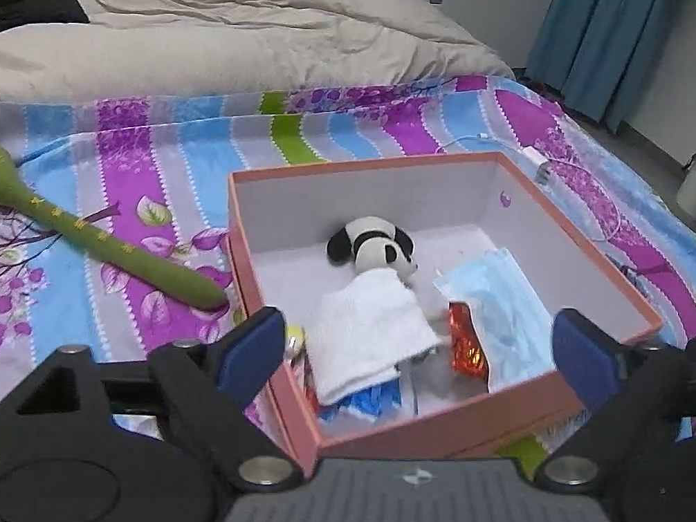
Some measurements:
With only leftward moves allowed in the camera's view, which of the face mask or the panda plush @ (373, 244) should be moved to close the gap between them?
The face mask.
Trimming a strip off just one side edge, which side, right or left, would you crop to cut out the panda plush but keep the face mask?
Left.
